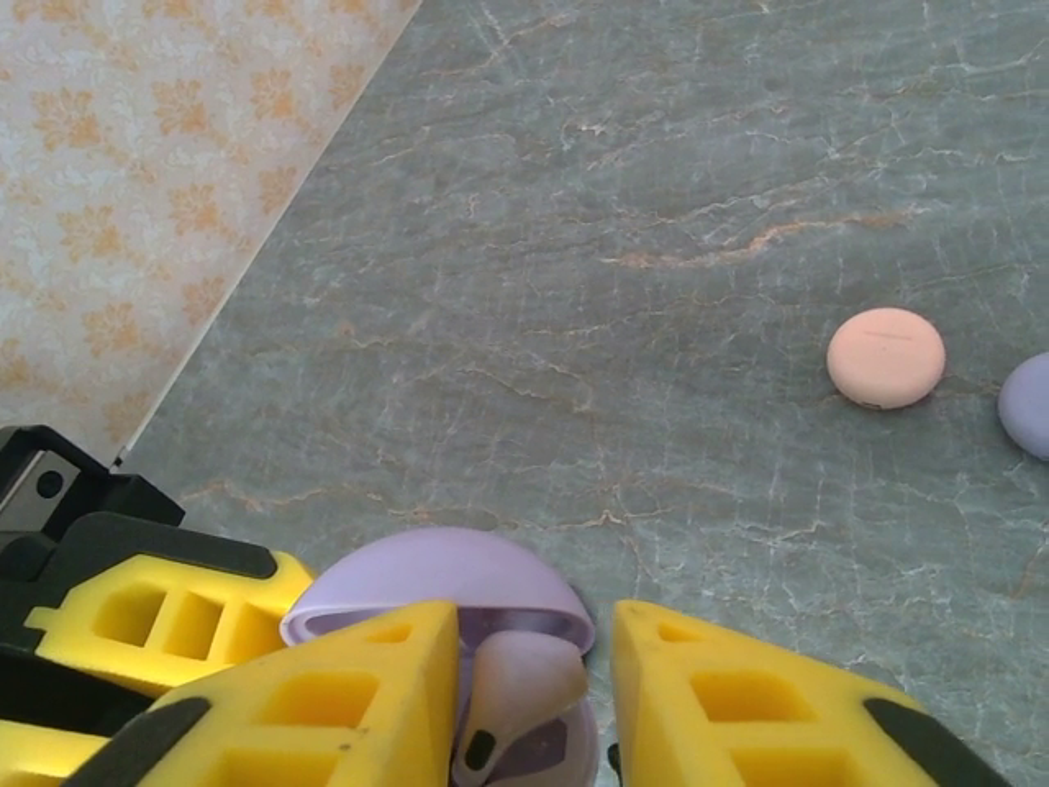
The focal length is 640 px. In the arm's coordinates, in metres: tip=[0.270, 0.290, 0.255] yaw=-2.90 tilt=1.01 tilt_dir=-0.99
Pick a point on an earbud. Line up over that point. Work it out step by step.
Earbud: pixel (522, 681)
Spot straight below the gripper: (533, 629)
Error right in the picture ≈ 0.000 m
Error up in the picture ≈ -0.007 m
Picture right, in the arm's axes = (cos(yaw), sin(yaw)) = (cos(-2.90), sin(-2.90)) = (-0.971, -0.239)
Picture up, in the arm's axes = (-sin(yaw), cos(yaw)) = (0.239, -0.971)
Move = error right * picture right + error up * picture up = 0.000 * (-0.971, -0.239) + (-0.007) * (0.239, -0.971) = (-0.002, 0.007) m
New position = tip + move = (0.270, 0.290) + (-0.002, 0.007) = (0.268, 0.297) m
Length of the move = sqrt((-0.002)^2 + 0.007^2) = 0.007 m
Lined up before the move (within 0.02 m)? 0.007 < 0.02, so yes
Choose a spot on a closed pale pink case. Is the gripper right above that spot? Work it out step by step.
Closed pale pink case: pixel (885, 354)
Spot straight below the gripper: (533, 629)
Error right in the picture ≈ 0.073 m
Error up in the picture ≈ 0.137 m
Picture right, in the arm's axes = (cos(yaw), sin(yaw)) = (cos(-2.90), sin(-2.90)) = (-0.971, -0.239)
Picture up, in the arm's axes = (-sin(yaw), cos(yaw)) = (0.239, -0.971)
Move = error right * picture right + error up * picture up = 0.073 * (-0.971, -0.239) + 0.137 * (0.239, -0.971) = (-0.038, -0.150) m
New position = tip + move = (0.270, 0.290) + (-0.038, -0.150) = (0.232, 0.140) m
Length of the move = sqrt((-0.038)^2 + (-0.150)^2) = 0.155 m
Lined up (within 0.02 m)? 0.155 >= 0.02, so no
